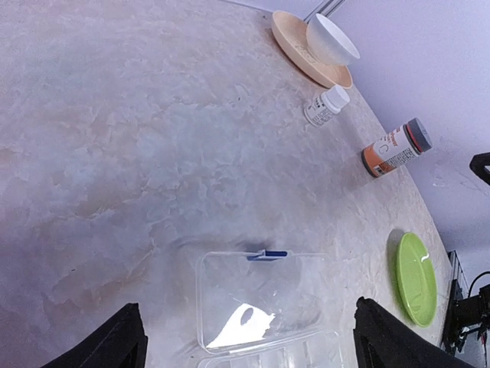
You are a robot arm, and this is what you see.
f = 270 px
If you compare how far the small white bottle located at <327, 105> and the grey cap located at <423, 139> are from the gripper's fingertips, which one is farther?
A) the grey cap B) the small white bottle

A

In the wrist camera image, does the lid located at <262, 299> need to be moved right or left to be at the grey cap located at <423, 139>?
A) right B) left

A

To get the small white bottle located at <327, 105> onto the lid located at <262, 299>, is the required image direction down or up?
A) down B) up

A

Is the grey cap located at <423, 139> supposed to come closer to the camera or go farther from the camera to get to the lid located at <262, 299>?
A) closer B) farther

A

